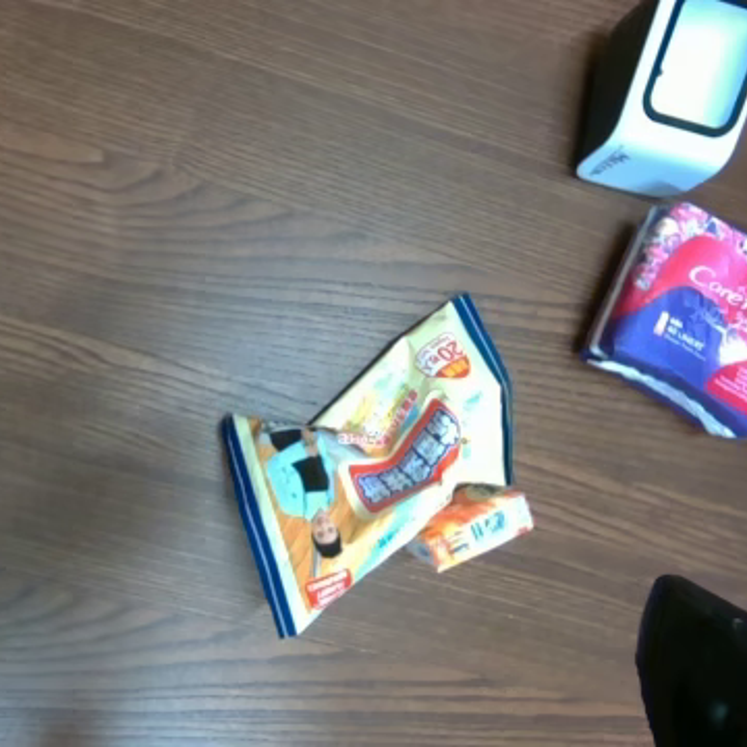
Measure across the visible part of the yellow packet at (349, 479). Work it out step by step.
Physical size ≈ 19.7 cm
Endpoints: (250, 533), (510, 394)
Size in pixels = sqrt((510 - 250)^2 + (533 - 394)^2) = 295 px
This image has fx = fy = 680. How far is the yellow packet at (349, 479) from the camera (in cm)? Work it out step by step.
Distance = focal length * physical size / size in pixels = 680 * 19.7 / 295 = 45.4 cm
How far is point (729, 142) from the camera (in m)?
0.453
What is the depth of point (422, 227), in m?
0.484
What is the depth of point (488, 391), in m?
0.448
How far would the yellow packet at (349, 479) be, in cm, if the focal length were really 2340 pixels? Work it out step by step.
Distance = focal length * physical size / size in pixels = 2340 * 19.7 / 295 = 156.3 cm
